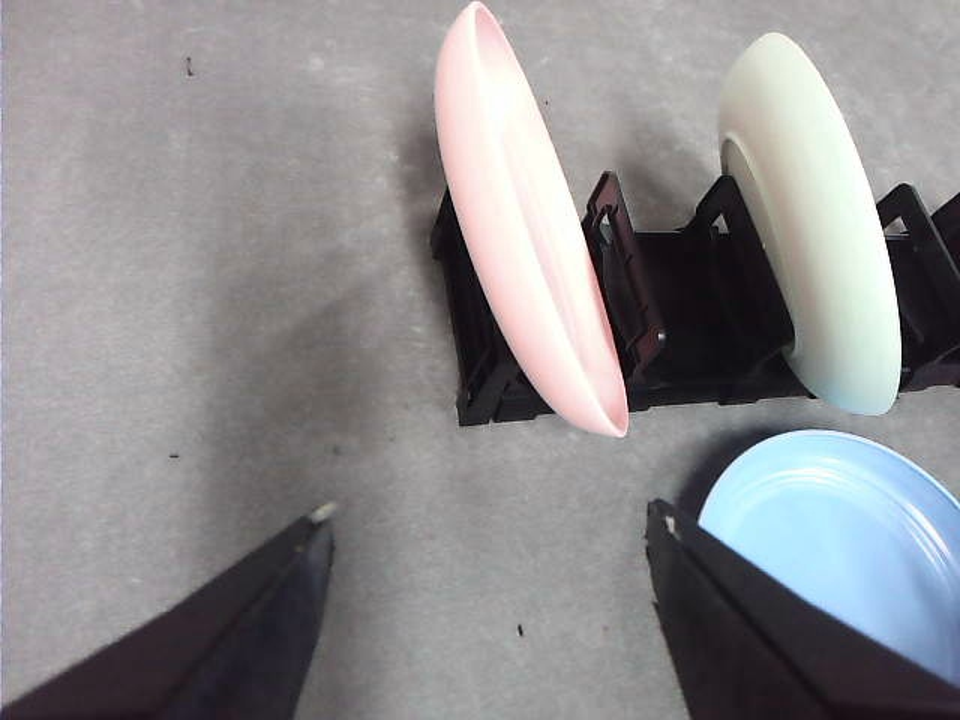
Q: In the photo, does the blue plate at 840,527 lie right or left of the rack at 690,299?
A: Right.
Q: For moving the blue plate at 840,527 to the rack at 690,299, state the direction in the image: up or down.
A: Up.
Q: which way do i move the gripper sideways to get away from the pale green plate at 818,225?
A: Left.
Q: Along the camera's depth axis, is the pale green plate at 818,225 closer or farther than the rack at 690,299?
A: Closer.
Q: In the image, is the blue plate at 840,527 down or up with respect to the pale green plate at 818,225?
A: Down.
